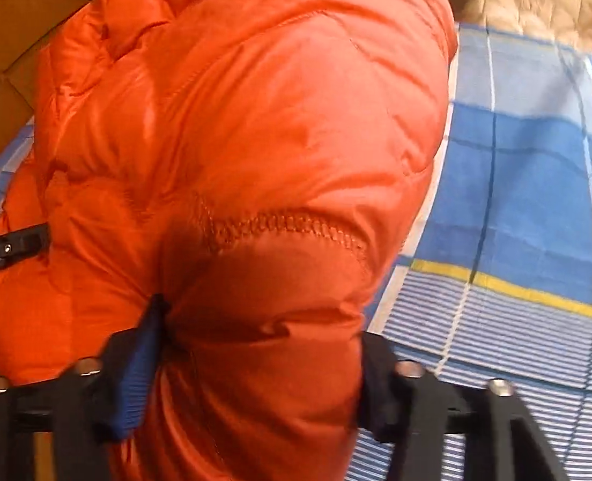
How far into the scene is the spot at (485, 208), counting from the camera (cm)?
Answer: About 19.3 centimetres.
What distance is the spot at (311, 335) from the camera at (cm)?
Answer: About 7.6 centimetres.
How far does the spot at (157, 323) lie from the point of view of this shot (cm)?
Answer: About 9.6 centimetres.
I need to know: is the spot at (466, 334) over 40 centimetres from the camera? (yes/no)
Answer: No.
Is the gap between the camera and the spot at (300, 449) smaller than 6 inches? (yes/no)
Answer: Yes.
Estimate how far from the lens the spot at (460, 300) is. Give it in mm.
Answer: About 167 millimetres.
